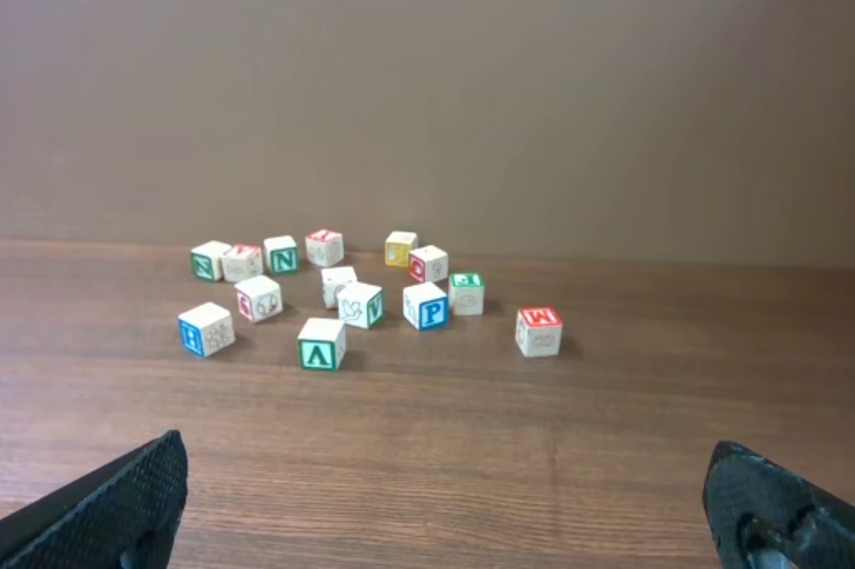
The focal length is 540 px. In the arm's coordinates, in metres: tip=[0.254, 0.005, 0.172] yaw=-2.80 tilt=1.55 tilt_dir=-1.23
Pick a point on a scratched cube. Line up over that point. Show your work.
Scratched cube: at (206, 325)
Going straight down, the gripper lands: below the image
Gap right in the image: about -0.190 m
Gap up in the image: about 0.297 m
Image right, in the arm's axes = (cos(yaw), sin(yaw)) = (cos(-2.80), sin(-2.80)) = (-0.942, -0.335)
Image up, in the arm's axes = (-sin(yaw), cos(yaw)) = (0.335, -0.942)
Move = gap right * image right + gap up * image up = -0.190 * (-0.942, -0.335) + 0.297 * (0.335, -0.942) = (0.278, -0.216) m
Goal = tip + move = (0.254, 0.005) + (0.278, -0.216) = (0.532, -0.211) m
Distance to move = sqrt(0.278^2 + (-0.216)^2) = 0.352 m
Already lined up (within 0.02 m)? 0.352 >= 0.02, so no
